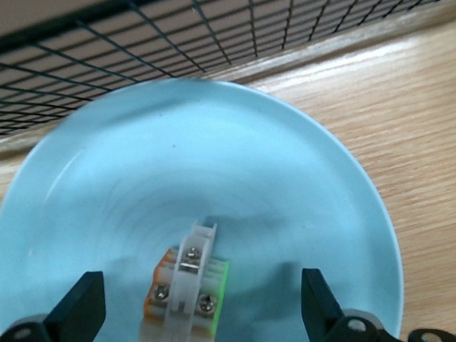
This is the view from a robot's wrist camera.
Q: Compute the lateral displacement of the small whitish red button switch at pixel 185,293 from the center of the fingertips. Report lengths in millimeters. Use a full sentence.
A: The left/right displacement of the small whitish red button switch at pixel 185,293 relative to the tool tip is 7 mm left.
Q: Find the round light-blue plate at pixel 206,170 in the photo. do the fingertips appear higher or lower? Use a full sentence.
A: In the photo, the fingertips appear lower than the round light-blue plate at pixel 206,170.
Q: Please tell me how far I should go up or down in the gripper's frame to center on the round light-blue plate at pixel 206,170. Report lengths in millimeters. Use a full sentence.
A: The up/down move of the end effector in its own frame that lines it up with the round light-blue plate at pixel 206,170 is 48 mm up.
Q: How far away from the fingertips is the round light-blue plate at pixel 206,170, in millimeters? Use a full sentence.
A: The round light-blue plate at pixel 206,170 lies roughly 52 mm from the fingertips.
